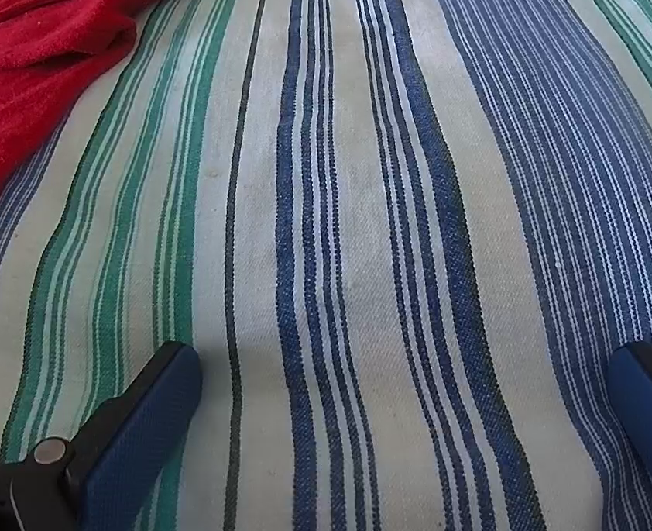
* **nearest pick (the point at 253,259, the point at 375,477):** point at 375,477
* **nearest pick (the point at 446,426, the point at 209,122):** point at 446,426
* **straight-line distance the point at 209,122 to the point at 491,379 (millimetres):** 110
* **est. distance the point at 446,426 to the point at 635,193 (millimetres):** 74
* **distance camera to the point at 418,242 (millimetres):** 104
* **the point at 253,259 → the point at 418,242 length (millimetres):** 38
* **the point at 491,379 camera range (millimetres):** 85
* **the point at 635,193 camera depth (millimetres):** 100
